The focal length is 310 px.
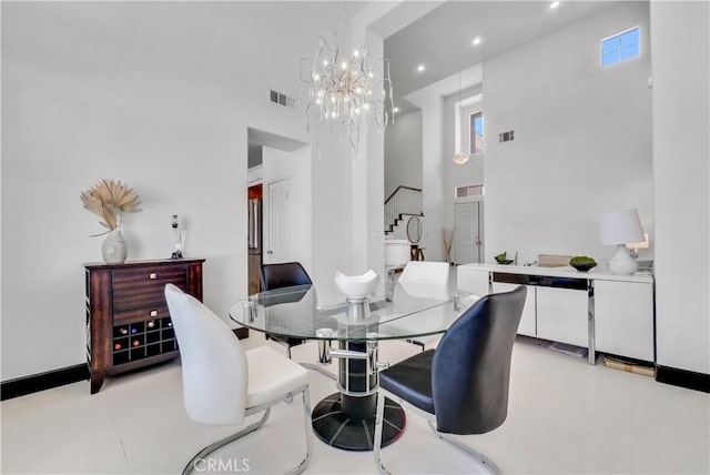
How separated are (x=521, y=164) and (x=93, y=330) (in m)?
7.45

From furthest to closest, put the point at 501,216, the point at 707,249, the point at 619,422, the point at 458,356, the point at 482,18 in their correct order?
1. the point at 501,216
2. the point at 482,18
3. the point at 707,249
4. the point at 619,422
5. the point at 458,356

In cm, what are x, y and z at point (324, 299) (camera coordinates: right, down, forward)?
(-23, 47, 239)

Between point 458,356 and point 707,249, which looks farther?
point 707,249

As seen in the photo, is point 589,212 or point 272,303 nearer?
point 272,303

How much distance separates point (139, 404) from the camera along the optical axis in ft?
7.20

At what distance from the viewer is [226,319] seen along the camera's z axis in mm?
3537

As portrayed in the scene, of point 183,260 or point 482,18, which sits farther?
point 482,18

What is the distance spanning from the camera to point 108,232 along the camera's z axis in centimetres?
270

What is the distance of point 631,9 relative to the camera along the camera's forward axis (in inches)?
214

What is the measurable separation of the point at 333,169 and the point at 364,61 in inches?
82.7

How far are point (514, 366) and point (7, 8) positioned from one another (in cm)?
497

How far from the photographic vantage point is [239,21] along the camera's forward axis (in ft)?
11.8

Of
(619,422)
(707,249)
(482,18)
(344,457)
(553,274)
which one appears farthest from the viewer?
(482,18)

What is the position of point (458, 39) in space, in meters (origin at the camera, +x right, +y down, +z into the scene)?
(1.99, -3.81, 5.96)

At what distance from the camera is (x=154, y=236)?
117 inches

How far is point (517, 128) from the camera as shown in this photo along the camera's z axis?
22.4 feet

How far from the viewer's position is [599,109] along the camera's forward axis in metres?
5.79

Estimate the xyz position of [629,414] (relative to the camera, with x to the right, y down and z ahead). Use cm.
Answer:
(179, 116, 203)

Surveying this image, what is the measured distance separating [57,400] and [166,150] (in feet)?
7.23

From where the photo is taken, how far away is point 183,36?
3.17 metres

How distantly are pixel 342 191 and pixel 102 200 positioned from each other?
9.40 ft

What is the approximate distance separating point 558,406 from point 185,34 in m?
4.63
